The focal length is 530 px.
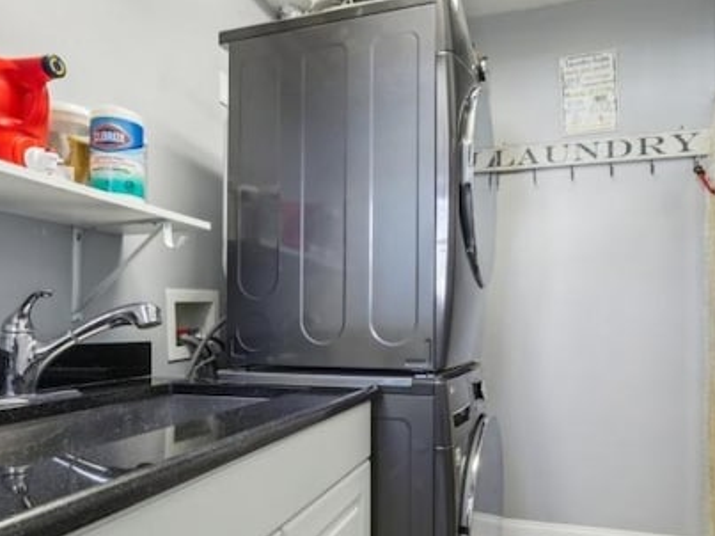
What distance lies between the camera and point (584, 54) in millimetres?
2711

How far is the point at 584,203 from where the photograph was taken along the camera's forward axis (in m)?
2.65

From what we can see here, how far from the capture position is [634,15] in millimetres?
2645

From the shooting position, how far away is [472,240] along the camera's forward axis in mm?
1548

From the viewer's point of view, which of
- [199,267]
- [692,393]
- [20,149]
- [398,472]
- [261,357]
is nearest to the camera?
[20,149]

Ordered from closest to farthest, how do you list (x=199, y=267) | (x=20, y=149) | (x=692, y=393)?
(x=20, y=149) → (x=199, y=267) → (x=692, y=393)

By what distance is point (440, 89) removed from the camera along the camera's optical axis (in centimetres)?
141

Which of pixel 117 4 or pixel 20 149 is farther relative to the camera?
pixel 117 4

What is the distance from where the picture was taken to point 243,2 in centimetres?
223

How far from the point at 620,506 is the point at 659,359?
75 cm

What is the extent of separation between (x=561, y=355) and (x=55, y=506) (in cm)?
253

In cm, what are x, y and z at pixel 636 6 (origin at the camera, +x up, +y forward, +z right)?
(130, 264, 139)

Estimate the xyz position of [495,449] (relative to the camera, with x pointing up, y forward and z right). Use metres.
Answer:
(-0.80, 2.25, 0.61)

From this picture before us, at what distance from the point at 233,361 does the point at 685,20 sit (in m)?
2.64

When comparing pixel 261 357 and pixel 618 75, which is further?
pixel 618 75

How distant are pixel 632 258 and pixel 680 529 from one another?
1319mm

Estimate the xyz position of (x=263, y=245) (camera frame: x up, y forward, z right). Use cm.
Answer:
(6, 159, -27)

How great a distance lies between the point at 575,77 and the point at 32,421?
2.73 m

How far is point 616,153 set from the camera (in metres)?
2.59

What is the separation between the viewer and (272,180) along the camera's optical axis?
5.23ft

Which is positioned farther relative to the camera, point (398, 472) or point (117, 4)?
point (117, 4)

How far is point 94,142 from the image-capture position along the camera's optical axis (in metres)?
1.24

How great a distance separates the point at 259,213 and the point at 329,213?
0.23 meters
